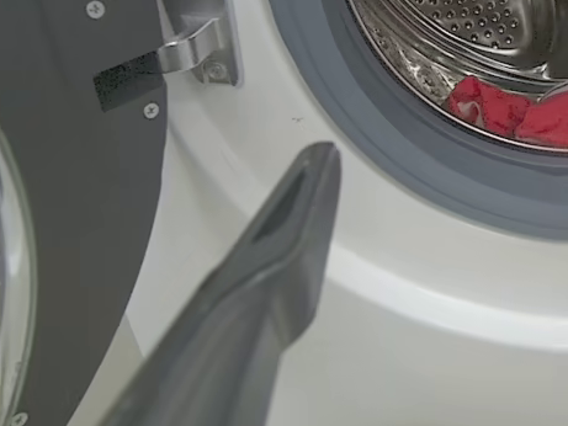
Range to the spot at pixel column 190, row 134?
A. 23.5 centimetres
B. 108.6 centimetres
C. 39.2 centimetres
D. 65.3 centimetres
C. 39.2 centimetres
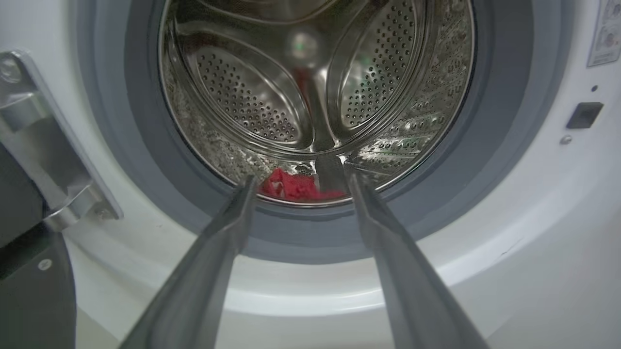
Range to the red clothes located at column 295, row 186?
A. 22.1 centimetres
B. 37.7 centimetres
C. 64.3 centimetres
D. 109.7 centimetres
B. 37.7 centimetres
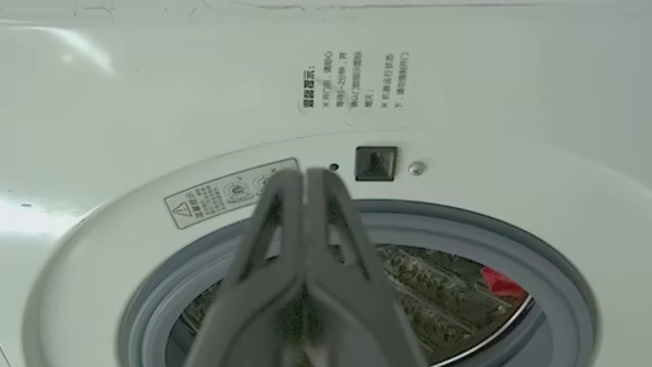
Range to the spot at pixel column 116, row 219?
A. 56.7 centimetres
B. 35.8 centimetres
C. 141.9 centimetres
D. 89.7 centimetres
B. 35.8 centimetres
